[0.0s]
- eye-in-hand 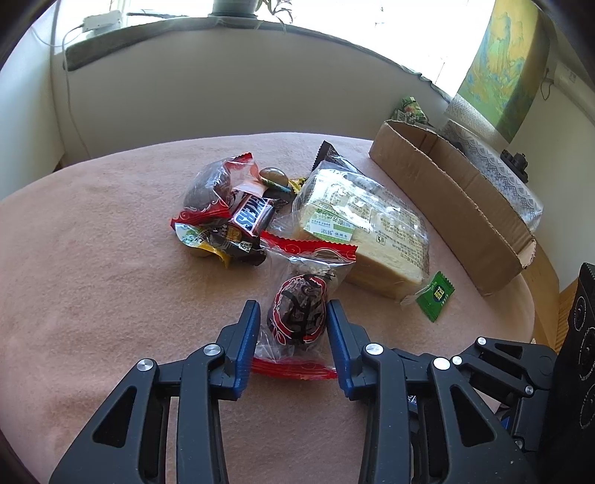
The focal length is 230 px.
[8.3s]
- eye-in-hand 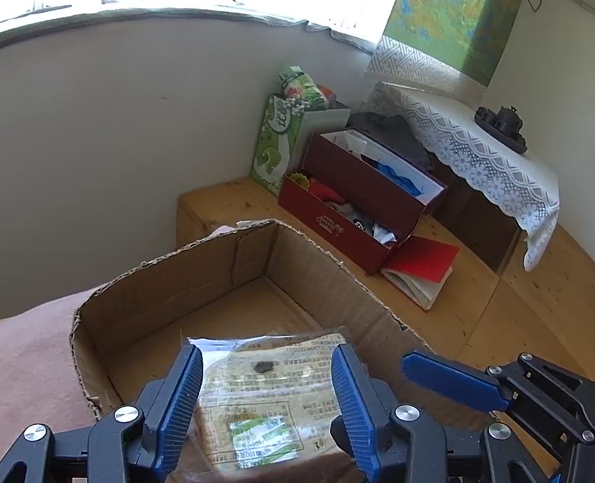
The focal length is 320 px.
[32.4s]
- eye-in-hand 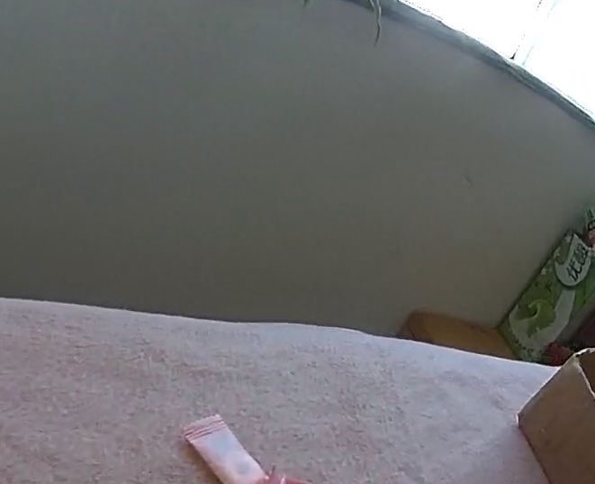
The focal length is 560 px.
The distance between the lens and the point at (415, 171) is 75.0 centimeters.
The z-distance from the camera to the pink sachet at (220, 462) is 20.7 centimeters.
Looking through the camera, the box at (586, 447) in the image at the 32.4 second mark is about 26.6 centimeters away.
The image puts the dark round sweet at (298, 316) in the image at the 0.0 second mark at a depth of 10.5 centimeters.
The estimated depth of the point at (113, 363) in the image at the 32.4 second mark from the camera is 23.2 centimeters.
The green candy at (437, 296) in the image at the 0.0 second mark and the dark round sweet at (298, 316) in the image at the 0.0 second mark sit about 13.2 centimeters from each other.
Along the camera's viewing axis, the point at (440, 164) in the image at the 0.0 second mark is 33.4 centimeters out.
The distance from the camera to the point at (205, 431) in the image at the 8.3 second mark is 13.8 centimeters.
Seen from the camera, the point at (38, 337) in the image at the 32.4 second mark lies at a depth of 22.5 centimeters.
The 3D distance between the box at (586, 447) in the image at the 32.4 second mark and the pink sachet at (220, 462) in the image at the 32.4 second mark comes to 20.6 centimeters.
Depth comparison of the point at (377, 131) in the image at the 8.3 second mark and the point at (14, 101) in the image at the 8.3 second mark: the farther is the point at (377, 131) in the image at the 8.3 second mark.
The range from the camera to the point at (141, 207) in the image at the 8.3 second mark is 66.1 centimeters.
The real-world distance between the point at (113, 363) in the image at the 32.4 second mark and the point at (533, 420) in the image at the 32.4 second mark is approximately 25.1 centimeters.
